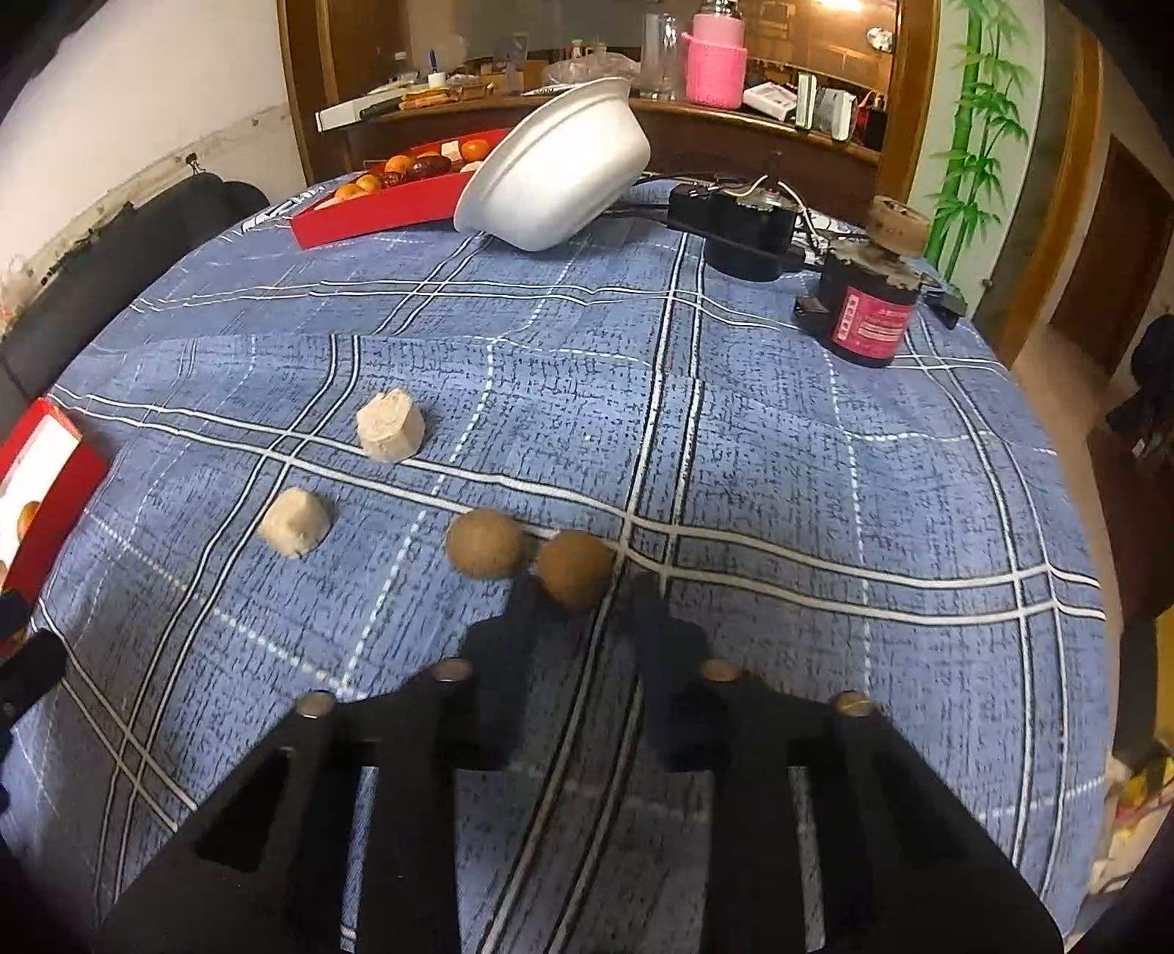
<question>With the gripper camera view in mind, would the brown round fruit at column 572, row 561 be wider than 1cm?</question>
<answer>yes</answer>
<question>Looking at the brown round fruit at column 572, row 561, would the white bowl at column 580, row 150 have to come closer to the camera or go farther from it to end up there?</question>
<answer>closer</answer>
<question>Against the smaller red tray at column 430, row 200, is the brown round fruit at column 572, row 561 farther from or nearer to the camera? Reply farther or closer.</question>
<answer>closer</answer>
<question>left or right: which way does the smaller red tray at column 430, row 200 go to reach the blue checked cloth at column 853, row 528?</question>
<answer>right</answer>
